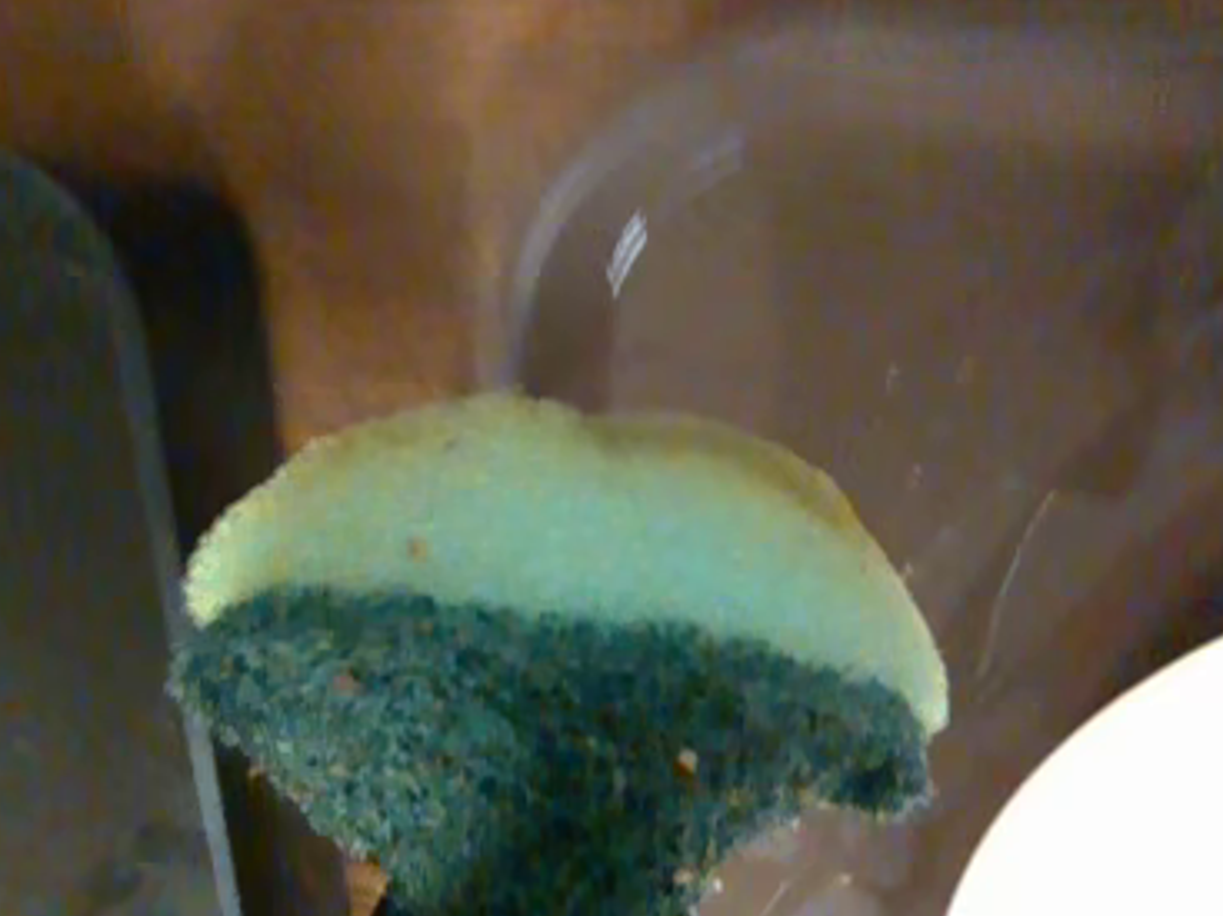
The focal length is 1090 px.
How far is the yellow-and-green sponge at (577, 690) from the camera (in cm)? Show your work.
True size ≈ 4.1 cm
Edges: (384, 416), (708, 876)
Apparent size = √((708 − 384)² + (876 − 416)²) = 563 px
Distance = focal length × true size / apparent size = 1090 × 4.1 / 563 = 7.9 cm
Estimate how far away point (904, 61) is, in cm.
14.5
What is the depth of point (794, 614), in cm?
7.7
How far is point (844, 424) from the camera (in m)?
0.163
